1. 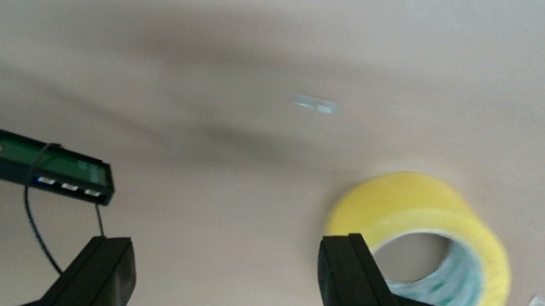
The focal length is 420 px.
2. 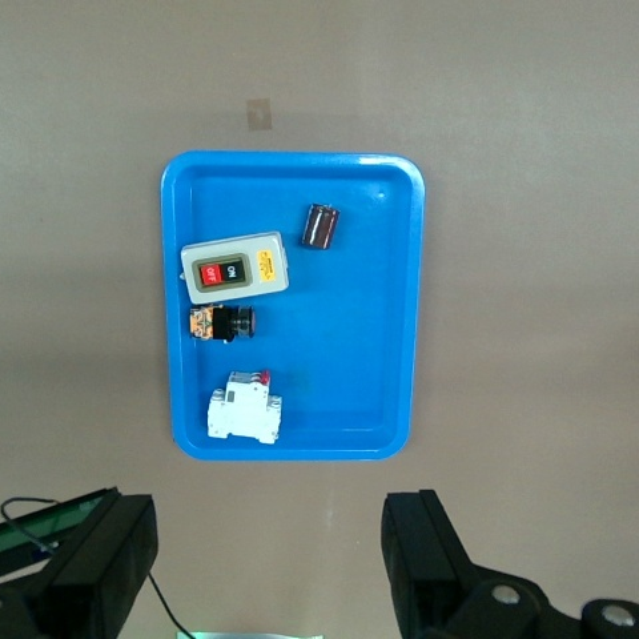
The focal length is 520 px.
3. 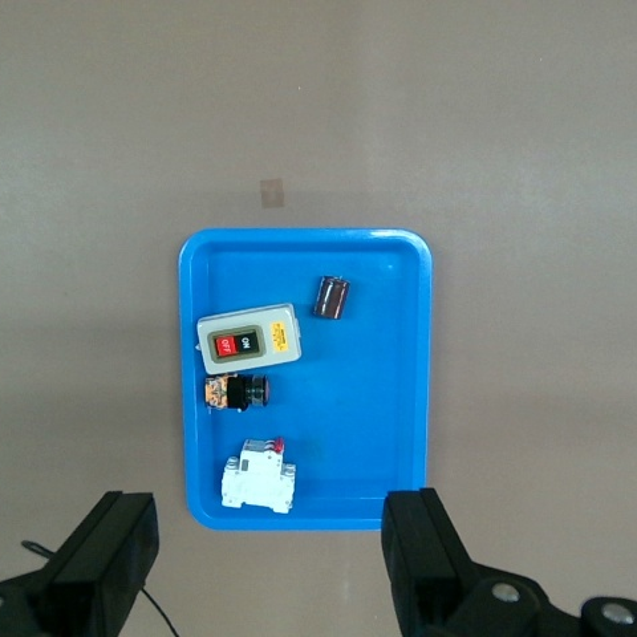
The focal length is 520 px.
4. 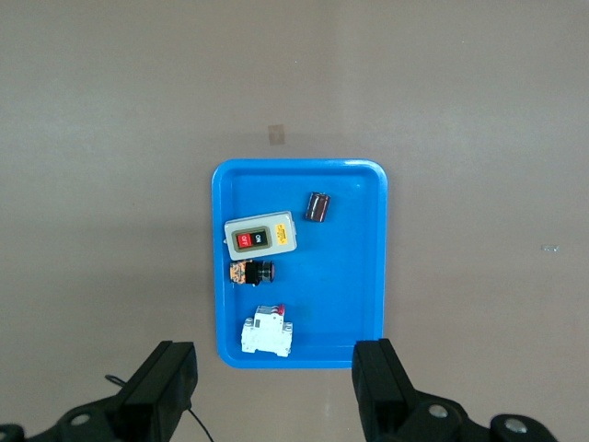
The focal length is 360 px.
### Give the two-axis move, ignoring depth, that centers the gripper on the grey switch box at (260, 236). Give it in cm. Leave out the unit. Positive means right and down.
[-4.3, -1.5]

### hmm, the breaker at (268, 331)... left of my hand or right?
left

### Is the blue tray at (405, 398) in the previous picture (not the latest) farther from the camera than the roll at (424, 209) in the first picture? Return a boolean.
true

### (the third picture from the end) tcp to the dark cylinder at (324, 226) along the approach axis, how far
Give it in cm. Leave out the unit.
37.3

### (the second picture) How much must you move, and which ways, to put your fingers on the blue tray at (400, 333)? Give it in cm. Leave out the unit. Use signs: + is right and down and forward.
[+11.6, -1.8, +40.2]

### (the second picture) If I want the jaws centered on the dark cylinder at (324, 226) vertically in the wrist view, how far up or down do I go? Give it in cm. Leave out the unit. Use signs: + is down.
-13.0

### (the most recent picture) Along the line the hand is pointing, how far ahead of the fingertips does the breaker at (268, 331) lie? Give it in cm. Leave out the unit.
38.0

